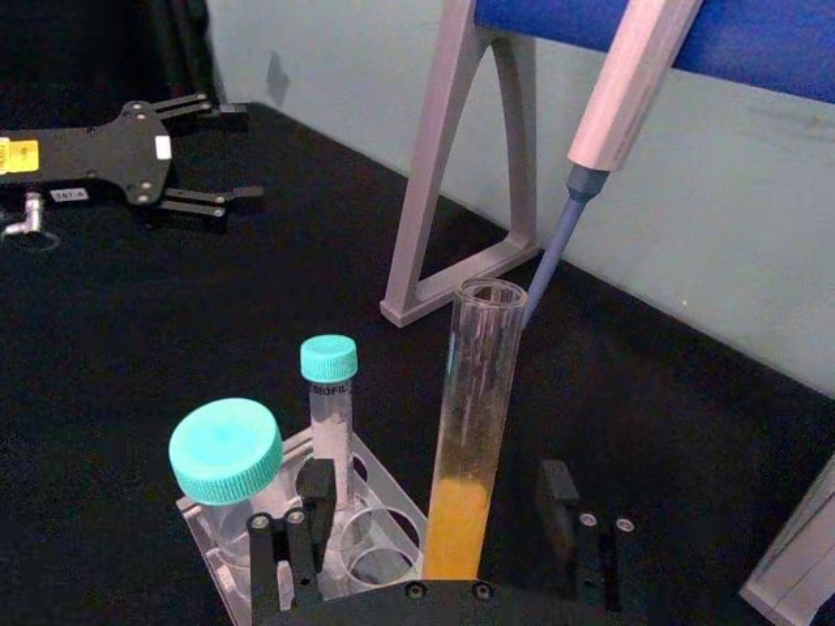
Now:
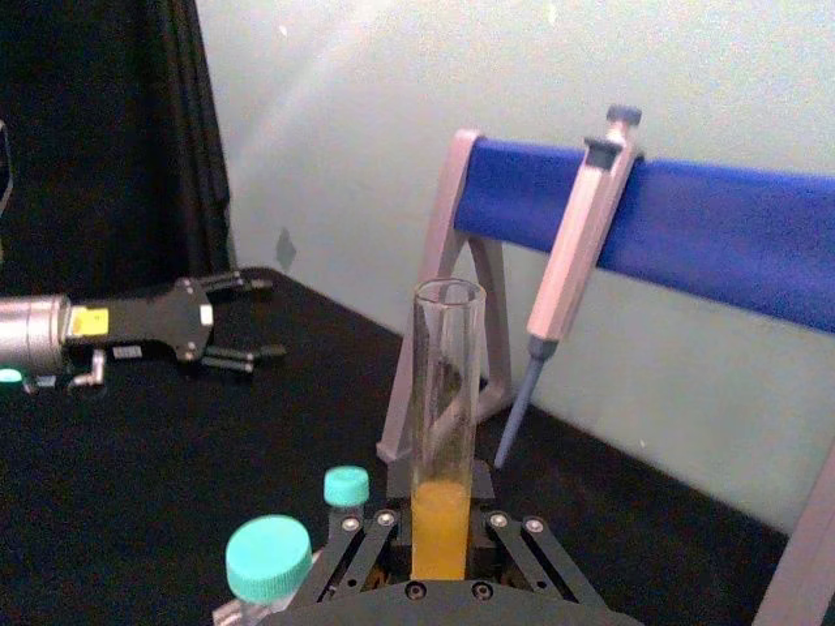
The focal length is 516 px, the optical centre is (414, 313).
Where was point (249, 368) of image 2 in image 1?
[220, 213]
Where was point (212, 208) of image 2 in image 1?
[189, 29]
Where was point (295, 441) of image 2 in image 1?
[290, 298]
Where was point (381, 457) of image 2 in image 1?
[385, 315]
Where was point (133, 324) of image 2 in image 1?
[71, 159]
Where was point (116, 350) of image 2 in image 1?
[54, 191]
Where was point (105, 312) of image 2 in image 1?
[34, 144]
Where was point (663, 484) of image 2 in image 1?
[705, 347]
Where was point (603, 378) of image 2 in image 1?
[647, 227]
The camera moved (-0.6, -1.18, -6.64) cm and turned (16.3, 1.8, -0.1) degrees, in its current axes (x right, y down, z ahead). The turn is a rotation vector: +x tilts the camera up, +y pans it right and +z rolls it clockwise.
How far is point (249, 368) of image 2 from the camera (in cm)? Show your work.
In image 1: (220, 213)
Lens distortion: small
With the camera's turn undone = (220, 213) rotated by (-16.3, -1.8, 0.1) degrees = (204, 361)
Disparity in x = 204 − 249 = -45 px
Pixels from centre = 204 − 414 = -210 px
Depth = (focal length × move right − pixels from centre × move ahead) / disparity = (516 × (-0.6) − (-210) × (-6.64)) / (-45) = (-309.6 − 1394.4) / (-45) = -1704 / (-45) = 37.9 cm
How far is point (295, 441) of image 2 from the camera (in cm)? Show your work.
In image 1: (290, 298)
Lens distortion: small
With the camera's turn undone = (290, 298) rotated by (-16.3, -1.8, 0.1) degrees = (268, 448)
Disparity in x = 268 − 295 = -27 px
Pixels from centre = 268 − 414 = -146 px
Depth = (focal length × move right − pixels from centre × move ahead) / disparity = (516 × (-0.6) − (-146) × (-6.64)) / (-27) = (-309.6 − 969.44) / (-27) = -1279.04 / (-27) = 47.4 cm
